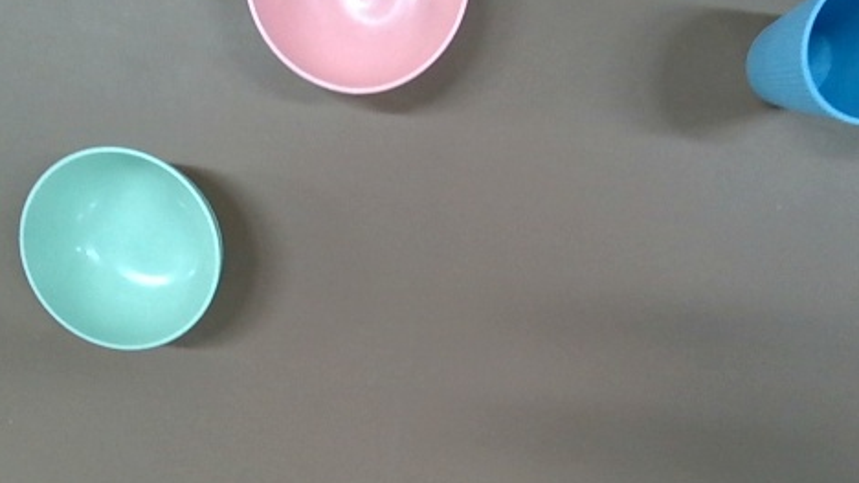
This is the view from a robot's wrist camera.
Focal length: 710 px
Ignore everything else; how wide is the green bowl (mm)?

135

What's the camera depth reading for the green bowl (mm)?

512

